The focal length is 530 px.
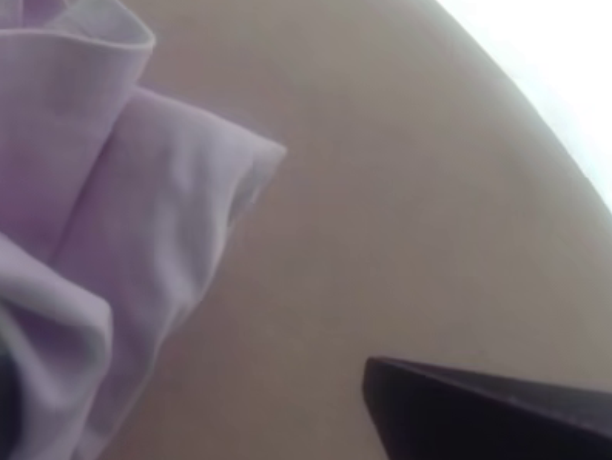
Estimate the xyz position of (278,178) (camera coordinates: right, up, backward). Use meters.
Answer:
(-0.010, 0.019, -0.194)

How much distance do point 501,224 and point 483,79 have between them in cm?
7.2

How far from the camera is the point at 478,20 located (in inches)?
14.24

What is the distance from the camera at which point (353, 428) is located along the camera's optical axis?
181mm

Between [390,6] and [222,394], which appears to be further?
[390,6]

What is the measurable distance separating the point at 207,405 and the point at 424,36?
18.8cm

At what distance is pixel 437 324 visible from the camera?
0.201 metres

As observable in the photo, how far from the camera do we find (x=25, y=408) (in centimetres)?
9.6

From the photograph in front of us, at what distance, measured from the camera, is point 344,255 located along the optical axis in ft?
0.640

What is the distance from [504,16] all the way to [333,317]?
0.295 m

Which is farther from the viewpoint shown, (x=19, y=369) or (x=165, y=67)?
(x=165, y=67)

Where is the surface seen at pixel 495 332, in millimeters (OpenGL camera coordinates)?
(81, -42, -210)

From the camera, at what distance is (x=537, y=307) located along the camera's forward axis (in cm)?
22.1

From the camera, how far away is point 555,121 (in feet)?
1.293

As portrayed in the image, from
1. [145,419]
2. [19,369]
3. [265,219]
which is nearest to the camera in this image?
[19,369]

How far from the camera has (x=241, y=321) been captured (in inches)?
6.95

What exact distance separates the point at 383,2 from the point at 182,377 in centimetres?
18.8

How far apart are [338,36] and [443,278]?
110mm

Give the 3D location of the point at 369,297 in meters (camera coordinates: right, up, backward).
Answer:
(0.024, -0.024, -0.194)

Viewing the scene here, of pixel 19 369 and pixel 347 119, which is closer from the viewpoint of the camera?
pixel 19 369

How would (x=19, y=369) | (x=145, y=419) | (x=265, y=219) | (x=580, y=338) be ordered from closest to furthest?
(x=19, y=369) → (x=145, y=419) → (x=265, y=219) → (x=580, y=338)

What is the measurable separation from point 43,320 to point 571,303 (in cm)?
22.3

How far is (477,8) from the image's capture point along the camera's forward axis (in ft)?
1.172
